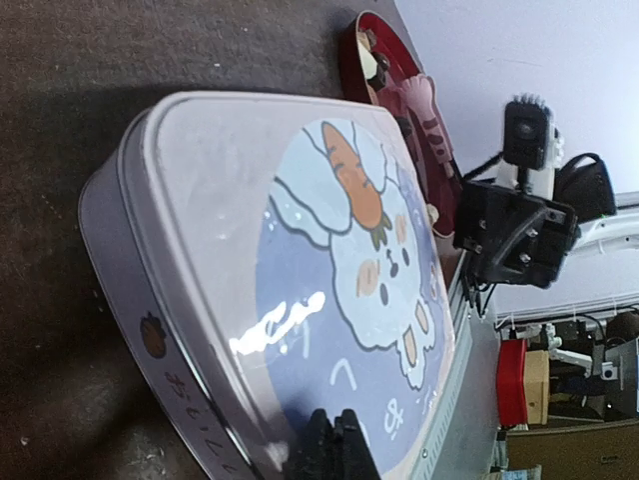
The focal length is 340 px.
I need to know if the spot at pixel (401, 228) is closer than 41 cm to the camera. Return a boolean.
true
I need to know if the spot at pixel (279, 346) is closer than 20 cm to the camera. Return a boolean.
true
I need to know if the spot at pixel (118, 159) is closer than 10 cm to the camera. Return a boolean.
true
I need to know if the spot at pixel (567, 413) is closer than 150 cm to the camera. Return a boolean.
false
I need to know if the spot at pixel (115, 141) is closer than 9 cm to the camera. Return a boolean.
false
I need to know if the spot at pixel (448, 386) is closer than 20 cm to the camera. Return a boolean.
false
